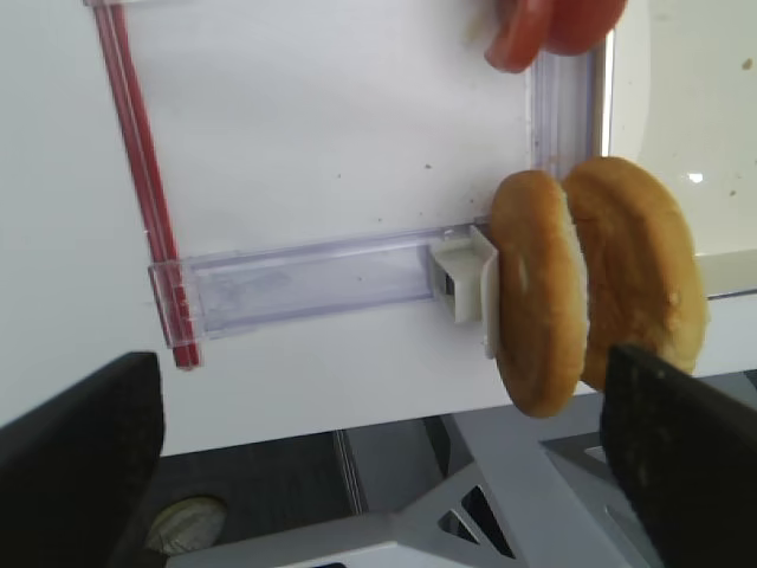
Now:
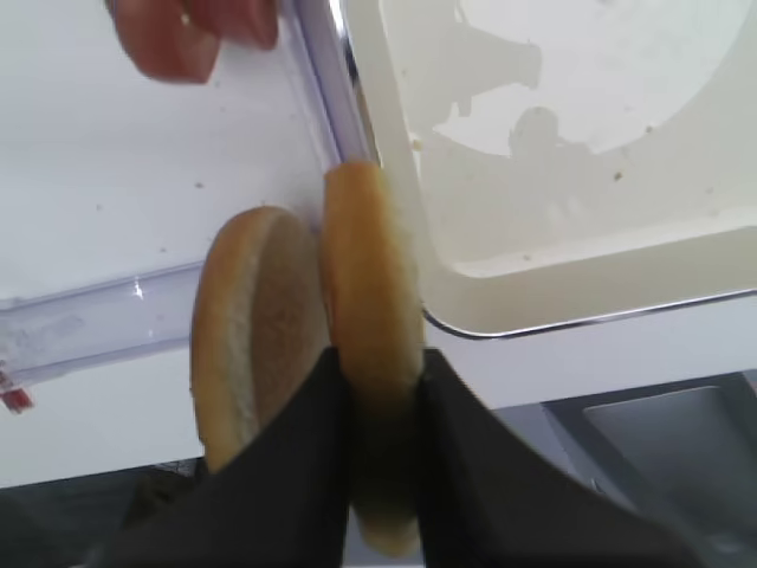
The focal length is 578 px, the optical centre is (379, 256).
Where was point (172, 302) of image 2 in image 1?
[372, 267]
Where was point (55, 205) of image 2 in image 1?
[307, 169]
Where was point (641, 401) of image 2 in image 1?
hidden
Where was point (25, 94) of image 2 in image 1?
[322, 73]
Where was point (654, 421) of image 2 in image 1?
hidden
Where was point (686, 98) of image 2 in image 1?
out of view
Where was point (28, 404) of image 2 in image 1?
[198, 362]
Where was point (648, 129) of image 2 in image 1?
[755, 160]
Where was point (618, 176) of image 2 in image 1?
[732, 193]
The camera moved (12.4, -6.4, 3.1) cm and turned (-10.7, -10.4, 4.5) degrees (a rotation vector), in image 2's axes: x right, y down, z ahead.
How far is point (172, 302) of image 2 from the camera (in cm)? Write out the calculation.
In image 1: (372, 267)
Lens distortion: small
Corrected for the turn = (372, 267) rotated by (10.7, 10.4, -4.5) degrees = (475, 154)
Shift in x = 475 - 172 = 303 px
Pixels from centre = 475 - 379 = 96 px
Depth = (focal length * move right - pixels from centre * move ahead) / shift = (578 * 12.4 - 96 * 3.1) / 303 = (7167.2 - 297.6) / 303 = 6869.6 / 303 = 22.7 cm
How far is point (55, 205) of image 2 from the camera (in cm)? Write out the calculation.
In image 1: (307, 169)
Lens distortion: small
Corrected for the turn = (307, 169) rotated by (10.7, 10.4, -4.5) degrees = (400, 57)
Shift in x = 400 - 55 = 345 px
Pixels from centre = 400 - 379 = 21 px
Depth = (focal length * move right - pixels from centre * move ahead) / shift = (578 * 12.4 - 21 * 3.1) / 345 = (7167.2 - 65.1) / 345 = 7102.1 / 345 = 20.6 cm
